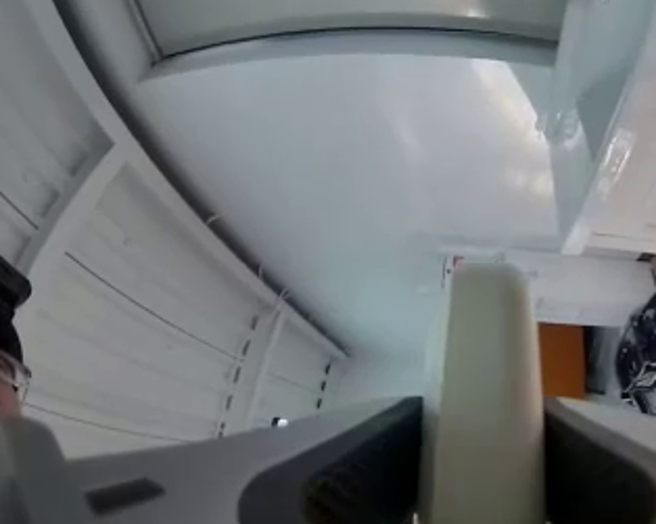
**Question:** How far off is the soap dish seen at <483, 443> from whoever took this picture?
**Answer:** approx. 80 millimeters

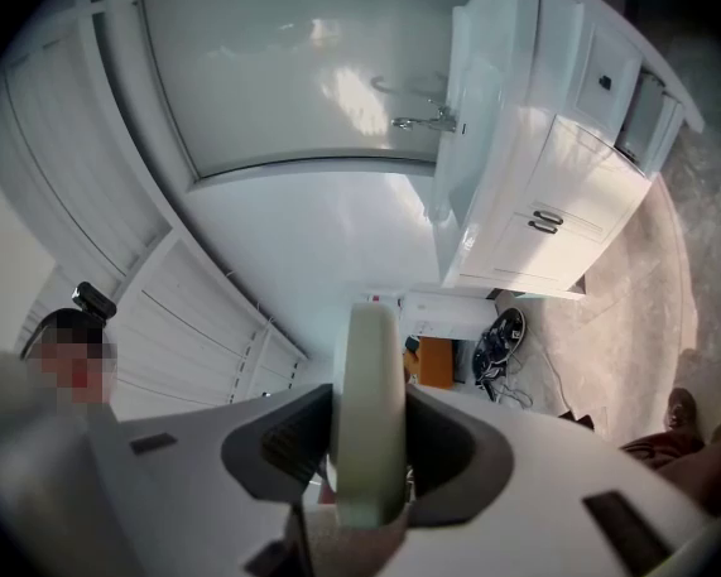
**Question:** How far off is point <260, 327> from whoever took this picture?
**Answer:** approx. 2899 millimeters

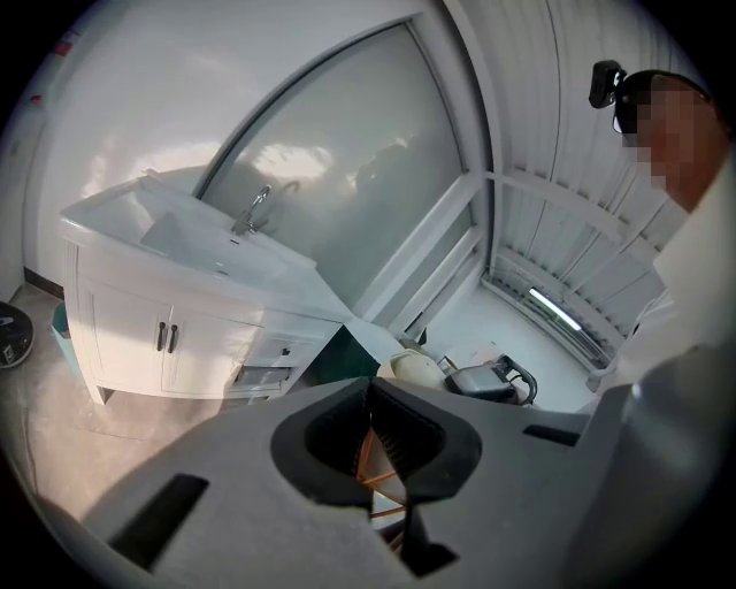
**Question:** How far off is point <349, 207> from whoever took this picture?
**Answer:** approx. 1146 millimeters

